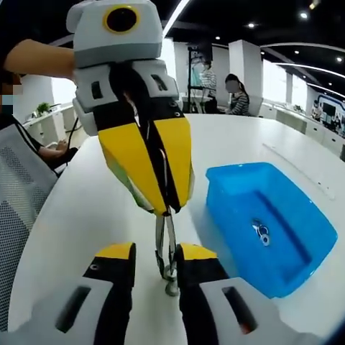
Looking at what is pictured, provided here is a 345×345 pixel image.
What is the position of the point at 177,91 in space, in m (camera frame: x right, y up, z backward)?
(0.004, 0.058, -0.098)

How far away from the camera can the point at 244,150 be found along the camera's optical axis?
37.6 cm

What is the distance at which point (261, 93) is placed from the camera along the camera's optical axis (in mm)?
3417

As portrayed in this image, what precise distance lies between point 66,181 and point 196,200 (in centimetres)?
24.4

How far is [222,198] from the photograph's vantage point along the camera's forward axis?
0.516 feet

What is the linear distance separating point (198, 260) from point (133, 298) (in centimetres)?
7.9

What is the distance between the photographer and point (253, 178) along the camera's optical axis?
0.702ft

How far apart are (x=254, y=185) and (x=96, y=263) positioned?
23.5 centimetres

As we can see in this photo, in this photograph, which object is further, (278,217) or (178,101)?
(278,217)

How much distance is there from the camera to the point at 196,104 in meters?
2.18

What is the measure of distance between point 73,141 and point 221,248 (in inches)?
128.84

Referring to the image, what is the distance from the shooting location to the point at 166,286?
110 mm

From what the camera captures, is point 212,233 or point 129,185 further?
point 212,233

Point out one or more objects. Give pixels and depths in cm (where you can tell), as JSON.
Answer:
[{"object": "container", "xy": [236, 180], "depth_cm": 20.5}, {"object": "tweezers", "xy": [167, 266]}]

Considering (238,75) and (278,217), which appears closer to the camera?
(278,217)

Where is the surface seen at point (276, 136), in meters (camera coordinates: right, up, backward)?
(0.449, 0.155, -0.527)

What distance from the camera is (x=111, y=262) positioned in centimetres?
7.3

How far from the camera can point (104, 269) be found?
0.07 meters
